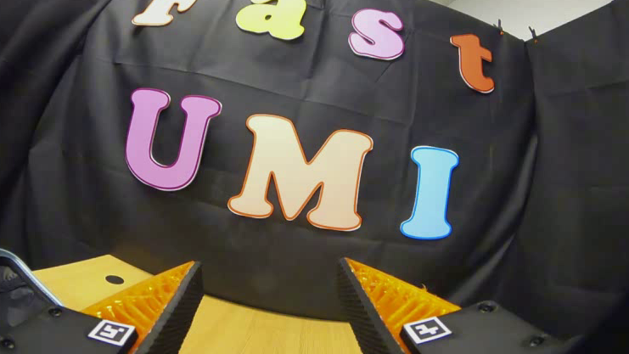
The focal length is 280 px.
**Question:** Estimate the distance from the camera to point (474,16). (Unit: cm) Answer in JSON.
**Answer:** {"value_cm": 152.6}

**Question:** Tell me how far into the scene point (191,38) sits, measured from the camera. (Unit: cm) Answer in JSON.
**Answer:** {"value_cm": 71.5}

**Question:** For this image, is point (292,111) less than 100 cm away from the camera? Answer in JSON.
**Answer:** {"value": true}

